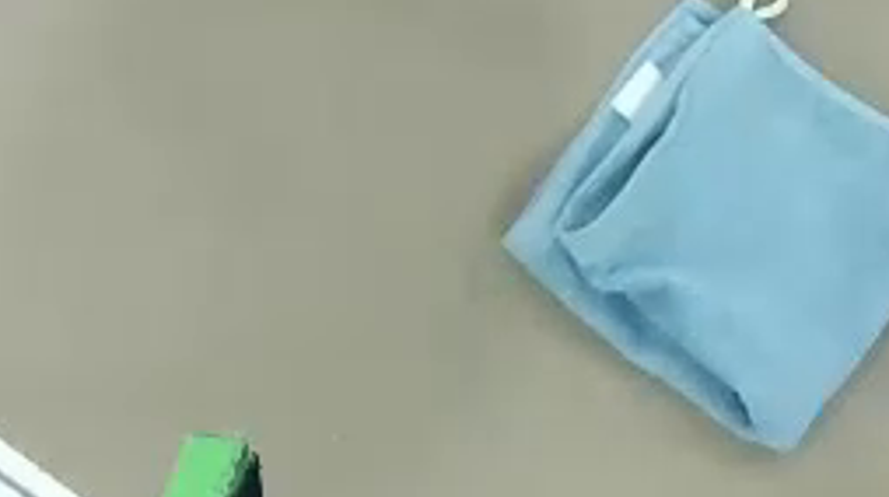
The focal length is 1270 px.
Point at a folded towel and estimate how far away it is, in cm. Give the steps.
Position in the image: (740, 257)
Endpoints: (595, 110), (883, 327)
Size in the image = sqrt((883 - 595)^2 + (327 - 110)^2) = 361 px
Physical size: about 18.1 cm
Depth = focal length * physical size / size in the image = 1270 * 18.1 / 361 = 63.7 cm
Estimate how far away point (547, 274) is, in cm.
60.7
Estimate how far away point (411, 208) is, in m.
0.628
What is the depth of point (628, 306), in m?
0.612
